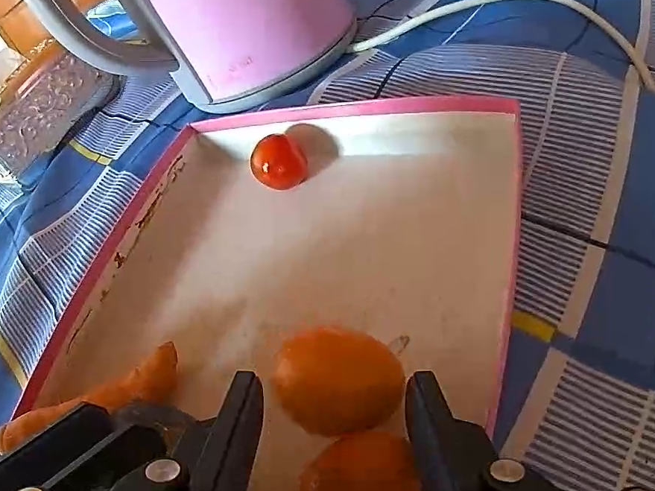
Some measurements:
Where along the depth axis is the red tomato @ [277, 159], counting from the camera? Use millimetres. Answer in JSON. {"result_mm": 217}
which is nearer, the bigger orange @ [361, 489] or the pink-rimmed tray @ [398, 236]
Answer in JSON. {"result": "bigger orange"}
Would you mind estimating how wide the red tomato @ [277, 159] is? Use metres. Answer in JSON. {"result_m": 0.027}
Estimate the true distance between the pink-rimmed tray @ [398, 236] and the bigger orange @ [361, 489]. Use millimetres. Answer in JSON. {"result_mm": 110}
